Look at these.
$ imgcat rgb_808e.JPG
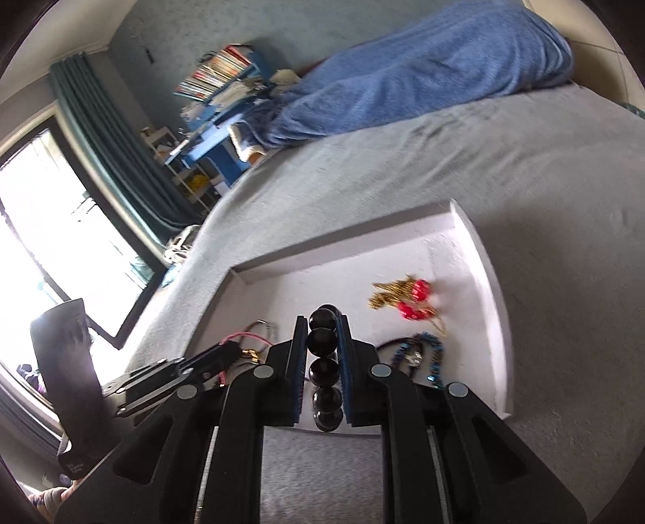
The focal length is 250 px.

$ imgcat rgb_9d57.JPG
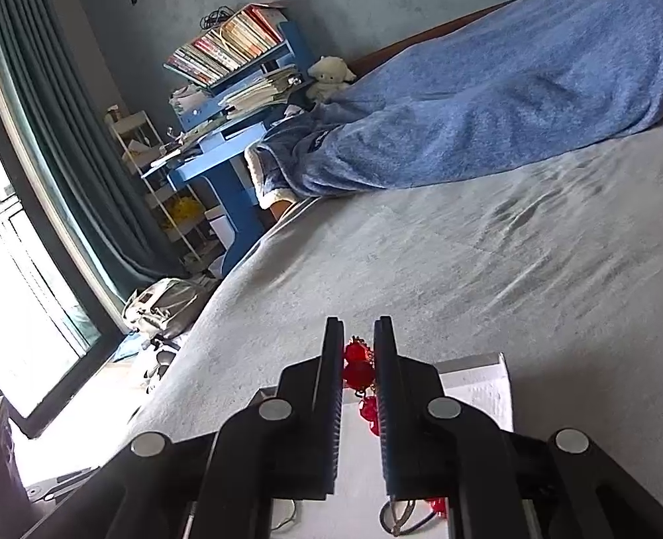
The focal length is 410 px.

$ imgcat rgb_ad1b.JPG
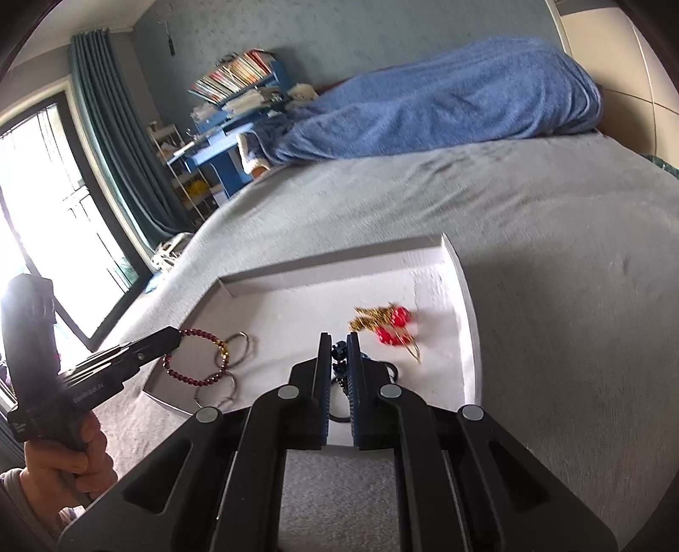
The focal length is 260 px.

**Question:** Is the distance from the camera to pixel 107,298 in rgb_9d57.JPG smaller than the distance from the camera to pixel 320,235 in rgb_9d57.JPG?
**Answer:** nope

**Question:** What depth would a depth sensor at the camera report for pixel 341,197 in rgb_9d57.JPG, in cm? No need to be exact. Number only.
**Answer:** 113

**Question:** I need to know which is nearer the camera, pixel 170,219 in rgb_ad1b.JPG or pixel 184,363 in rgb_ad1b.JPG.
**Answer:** pixel 184,363 in rgb_ad1b.JPG

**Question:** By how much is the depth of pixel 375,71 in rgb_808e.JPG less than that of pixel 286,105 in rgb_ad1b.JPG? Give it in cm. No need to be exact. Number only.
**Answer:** 62

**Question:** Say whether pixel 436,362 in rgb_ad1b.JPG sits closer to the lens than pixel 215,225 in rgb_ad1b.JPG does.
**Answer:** yep

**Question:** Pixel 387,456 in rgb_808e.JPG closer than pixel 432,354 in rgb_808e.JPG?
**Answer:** yep

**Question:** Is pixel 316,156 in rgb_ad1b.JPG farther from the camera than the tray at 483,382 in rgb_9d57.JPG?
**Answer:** yep

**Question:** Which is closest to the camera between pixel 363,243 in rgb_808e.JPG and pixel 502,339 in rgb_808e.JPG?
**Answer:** pixel 502,339 in rgb_808e.JPG

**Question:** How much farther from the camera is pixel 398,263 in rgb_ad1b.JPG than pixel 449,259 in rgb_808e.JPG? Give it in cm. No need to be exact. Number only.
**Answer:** 6

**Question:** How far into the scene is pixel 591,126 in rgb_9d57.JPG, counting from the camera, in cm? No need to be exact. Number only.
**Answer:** 70

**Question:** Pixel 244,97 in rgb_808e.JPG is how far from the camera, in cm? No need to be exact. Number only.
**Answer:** 99

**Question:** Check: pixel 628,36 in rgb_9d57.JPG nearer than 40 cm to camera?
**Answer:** nope

